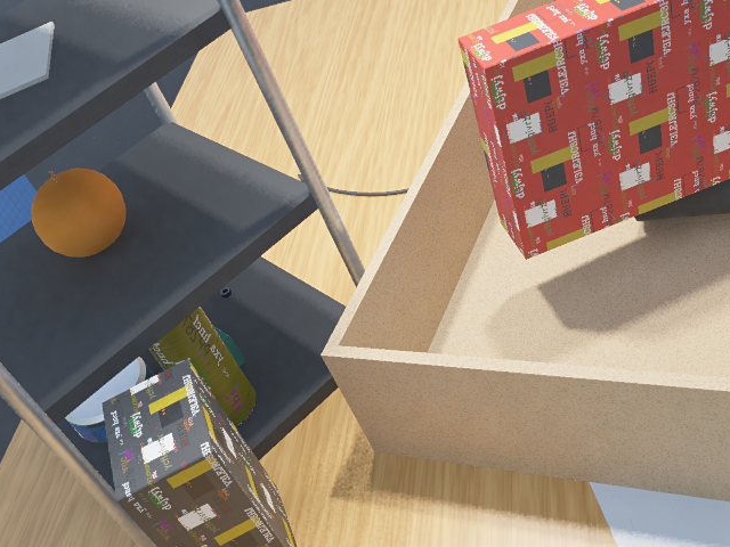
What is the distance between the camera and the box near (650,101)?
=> about 0.695 meters
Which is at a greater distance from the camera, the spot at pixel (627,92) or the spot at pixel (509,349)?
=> the spot at pixel (509,349)
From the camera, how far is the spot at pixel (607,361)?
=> about 0.747 meters
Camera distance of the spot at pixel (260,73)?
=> about 0.668 meters
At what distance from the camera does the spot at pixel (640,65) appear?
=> about 0.675 meters
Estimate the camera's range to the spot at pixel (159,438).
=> about 0.622 meters
